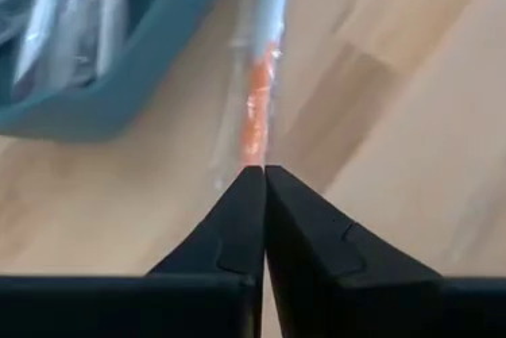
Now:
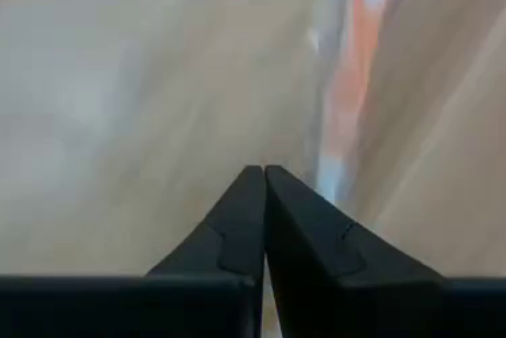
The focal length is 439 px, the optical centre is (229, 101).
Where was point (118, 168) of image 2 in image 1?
hidden
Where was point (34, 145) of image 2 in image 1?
hidden
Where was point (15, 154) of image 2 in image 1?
hidden
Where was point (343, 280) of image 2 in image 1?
on the gripper
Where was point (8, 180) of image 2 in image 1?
hidden
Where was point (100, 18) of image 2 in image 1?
[430, 161]
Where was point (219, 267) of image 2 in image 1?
on the gripper
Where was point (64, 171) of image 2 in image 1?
hidden
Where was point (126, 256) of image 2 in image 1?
out of view
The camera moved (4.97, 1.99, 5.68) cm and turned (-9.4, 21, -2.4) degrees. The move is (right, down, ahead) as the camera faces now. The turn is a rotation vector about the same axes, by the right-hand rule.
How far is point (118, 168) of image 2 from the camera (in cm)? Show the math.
In image 1: hidden, so can't triangulate
Estimated depth ≈ 12.3 cm
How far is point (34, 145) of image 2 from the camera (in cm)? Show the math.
In image 1: hidden, so can't triangulate
Estimated depth ≈ 12.0 cm
